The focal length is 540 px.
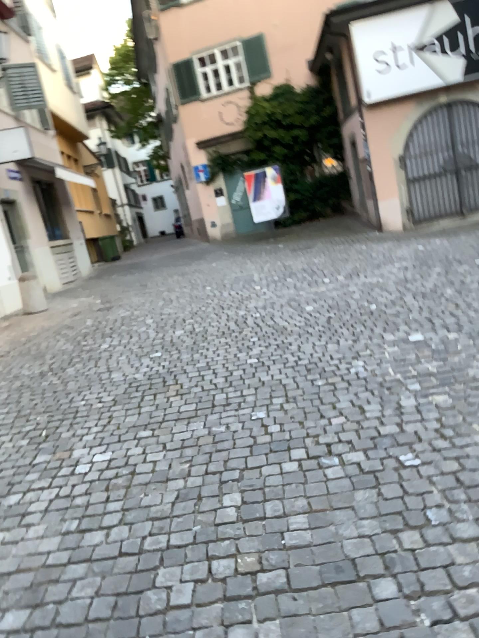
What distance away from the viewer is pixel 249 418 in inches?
132

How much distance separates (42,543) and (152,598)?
73 centimetres

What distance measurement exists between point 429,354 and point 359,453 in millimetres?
1497

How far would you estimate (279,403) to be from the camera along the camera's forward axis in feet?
11.5

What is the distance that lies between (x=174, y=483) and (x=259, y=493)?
48cm

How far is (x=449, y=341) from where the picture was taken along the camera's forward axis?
13.4 feet

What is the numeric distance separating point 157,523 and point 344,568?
2.89 feet

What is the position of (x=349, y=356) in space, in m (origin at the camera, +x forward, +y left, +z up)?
(4.14, -0.86, -0.34)

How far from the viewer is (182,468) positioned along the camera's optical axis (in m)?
2.86

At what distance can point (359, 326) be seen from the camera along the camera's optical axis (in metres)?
4.86

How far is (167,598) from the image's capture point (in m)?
1.94

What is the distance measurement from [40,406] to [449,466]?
3112 mm

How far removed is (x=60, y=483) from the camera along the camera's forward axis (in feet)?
9.63

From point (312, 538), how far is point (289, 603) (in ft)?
1.10

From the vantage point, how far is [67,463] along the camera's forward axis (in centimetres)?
316

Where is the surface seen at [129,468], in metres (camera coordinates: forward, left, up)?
(2.96, 0.60, -0.86)

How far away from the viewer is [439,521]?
6.82ft

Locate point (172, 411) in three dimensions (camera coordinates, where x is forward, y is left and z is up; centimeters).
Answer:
(369, 45, -68)
